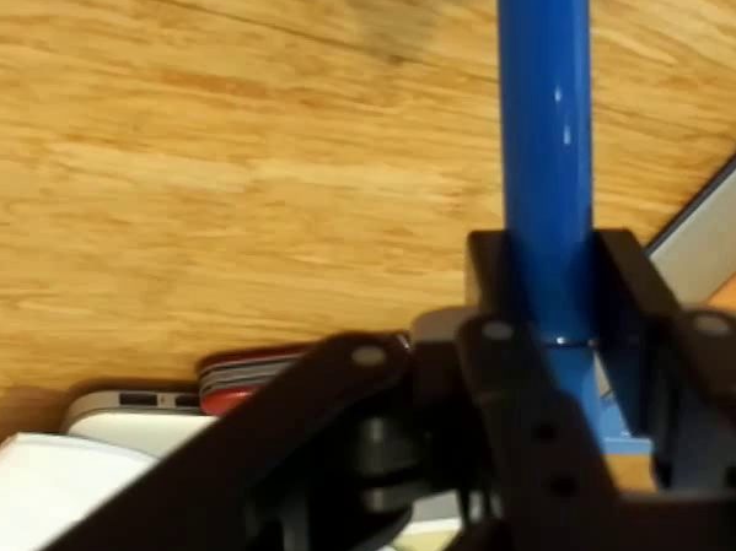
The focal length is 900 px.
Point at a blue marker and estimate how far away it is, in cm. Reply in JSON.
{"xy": [543, 49], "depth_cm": 15.6}
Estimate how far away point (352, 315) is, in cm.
30.6
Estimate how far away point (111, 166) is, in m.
0.235
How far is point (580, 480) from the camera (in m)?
0.089
